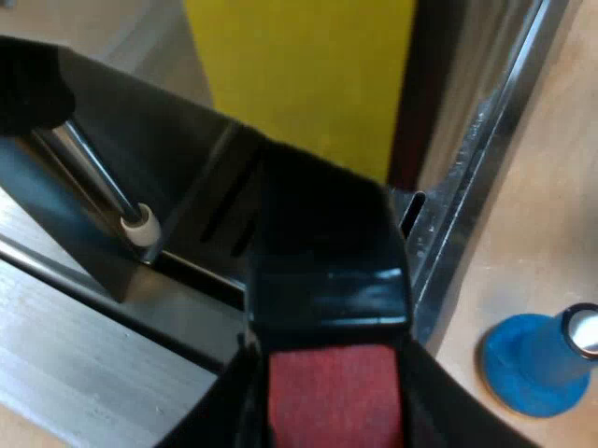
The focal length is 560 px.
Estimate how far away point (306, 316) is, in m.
0.091
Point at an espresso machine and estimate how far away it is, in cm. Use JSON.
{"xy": [467, 177], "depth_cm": 27.2}
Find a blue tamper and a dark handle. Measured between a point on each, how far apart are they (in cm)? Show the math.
Blue tamper: at (537, 363), depth ≈ 25.3 cm
Dark handle: at (327, 272), depth ≈ 9.4 cm
Gap across the image ≈ 11.1 cm
Depth gap = 25.3 - 9.4 = 15.9 cm
Total distance = √(gap across the image² + depth gap²) = √(11.1² + 15.9²) = 19.4 cm
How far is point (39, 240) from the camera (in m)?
0.257
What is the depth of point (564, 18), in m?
0.321
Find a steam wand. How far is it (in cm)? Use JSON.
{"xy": [94, 177], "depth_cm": 18.9}
